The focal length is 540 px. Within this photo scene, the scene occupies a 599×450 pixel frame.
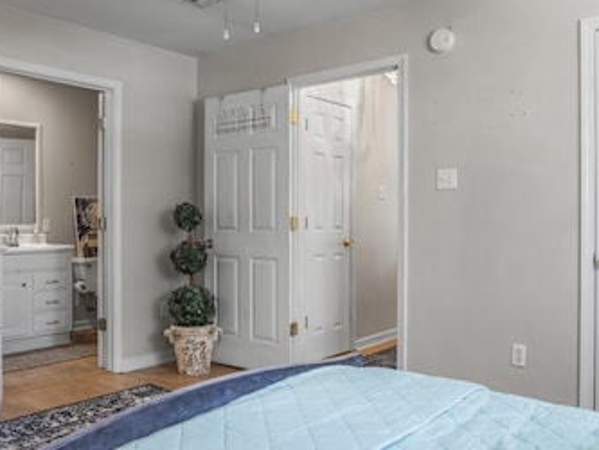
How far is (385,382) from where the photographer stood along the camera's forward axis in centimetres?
175

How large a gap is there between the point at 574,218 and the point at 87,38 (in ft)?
11.2

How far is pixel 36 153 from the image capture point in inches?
215

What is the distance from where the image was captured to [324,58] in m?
3.82

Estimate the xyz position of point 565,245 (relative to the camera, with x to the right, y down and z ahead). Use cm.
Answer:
(139, 11, 287)

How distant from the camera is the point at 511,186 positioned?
303 cm

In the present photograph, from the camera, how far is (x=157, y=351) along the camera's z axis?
173 inches

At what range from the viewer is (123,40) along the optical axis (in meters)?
4.10

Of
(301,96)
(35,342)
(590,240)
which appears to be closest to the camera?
(590,240)

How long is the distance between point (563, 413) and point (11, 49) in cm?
364

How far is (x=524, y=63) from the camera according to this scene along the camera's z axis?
2972 millimetres

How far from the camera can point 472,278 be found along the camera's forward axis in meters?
3.17

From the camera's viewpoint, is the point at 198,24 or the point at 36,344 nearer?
the point at 198,24

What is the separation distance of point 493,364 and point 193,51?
3255mm

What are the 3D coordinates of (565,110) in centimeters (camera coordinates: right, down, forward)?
(139, -60, 285)

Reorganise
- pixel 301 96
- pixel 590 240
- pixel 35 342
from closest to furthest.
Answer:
pixel 590 240, pixel 301 96, pixel 35 342

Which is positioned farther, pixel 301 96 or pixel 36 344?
pixel 36 344

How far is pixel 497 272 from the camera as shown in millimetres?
3076

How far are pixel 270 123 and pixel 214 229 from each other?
0.99 m

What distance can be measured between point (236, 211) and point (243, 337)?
3.22ft

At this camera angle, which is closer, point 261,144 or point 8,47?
point 8,47

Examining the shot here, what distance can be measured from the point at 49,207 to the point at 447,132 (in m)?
4.13

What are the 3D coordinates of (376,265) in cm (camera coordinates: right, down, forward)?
(72, 38, 511)
